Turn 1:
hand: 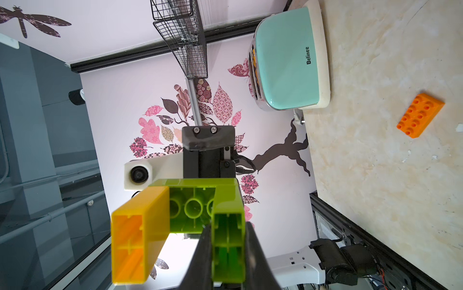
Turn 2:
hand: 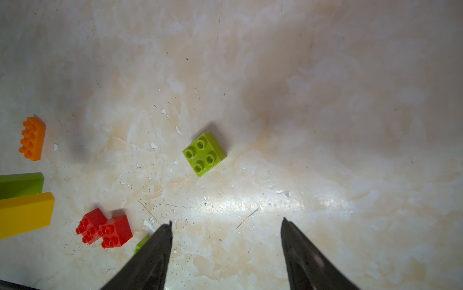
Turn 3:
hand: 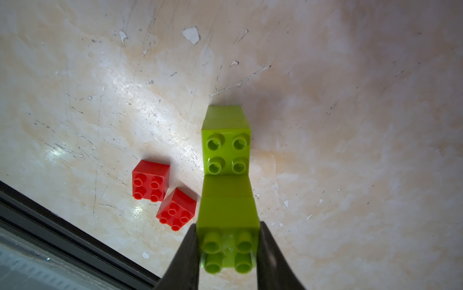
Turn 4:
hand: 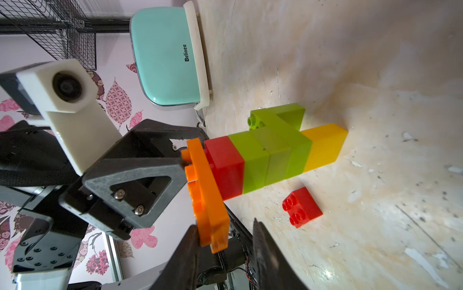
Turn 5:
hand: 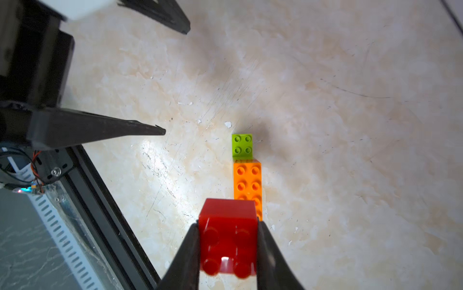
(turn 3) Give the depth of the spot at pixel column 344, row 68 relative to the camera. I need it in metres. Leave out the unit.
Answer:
0.143
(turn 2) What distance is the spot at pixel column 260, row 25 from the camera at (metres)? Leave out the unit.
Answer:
0.151
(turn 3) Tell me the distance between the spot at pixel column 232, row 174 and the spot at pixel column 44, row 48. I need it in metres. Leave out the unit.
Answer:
0.180
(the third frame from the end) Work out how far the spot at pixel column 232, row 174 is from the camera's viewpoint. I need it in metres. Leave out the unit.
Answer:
0.111
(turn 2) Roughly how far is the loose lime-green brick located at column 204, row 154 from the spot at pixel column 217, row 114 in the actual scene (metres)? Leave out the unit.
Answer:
0.042
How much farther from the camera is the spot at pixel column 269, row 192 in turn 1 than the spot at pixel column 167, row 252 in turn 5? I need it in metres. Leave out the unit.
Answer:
0.429
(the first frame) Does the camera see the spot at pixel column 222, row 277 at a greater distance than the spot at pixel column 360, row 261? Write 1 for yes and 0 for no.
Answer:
0
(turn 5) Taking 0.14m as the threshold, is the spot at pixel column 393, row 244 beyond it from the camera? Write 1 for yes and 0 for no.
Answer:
1
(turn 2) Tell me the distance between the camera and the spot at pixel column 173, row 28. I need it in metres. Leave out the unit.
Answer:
0.179
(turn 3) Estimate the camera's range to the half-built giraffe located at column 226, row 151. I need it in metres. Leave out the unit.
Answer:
0.105
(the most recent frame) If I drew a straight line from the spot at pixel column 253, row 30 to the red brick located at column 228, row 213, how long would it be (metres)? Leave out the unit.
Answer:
0.318
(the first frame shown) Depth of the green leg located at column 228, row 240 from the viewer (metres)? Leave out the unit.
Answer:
0.073
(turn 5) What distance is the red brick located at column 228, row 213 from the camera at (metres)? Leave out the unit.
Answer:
0.091
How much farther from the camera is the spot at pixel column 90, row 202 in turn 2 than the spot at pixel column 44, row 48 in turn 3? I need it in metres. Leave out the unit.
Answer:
0.124
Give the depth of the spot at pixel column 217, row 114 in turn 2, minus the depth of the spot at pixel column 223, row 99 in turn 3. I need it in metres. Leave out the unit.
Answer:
0.023
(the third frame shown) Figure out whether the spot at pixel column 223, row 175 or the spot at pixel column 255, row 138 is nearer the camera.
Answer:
spot at pixel column 223, row 175
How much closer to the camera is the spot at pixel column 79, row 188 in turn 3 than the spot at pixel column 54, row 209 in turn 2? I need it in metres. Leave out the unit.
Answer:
0.100
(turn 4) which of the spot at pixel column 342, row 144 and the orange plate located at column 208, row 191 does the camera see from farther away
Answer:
spot at pixel column 342, row 144
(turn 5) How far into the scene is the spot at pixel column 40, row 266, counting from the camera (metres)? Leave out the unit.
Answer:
0.313
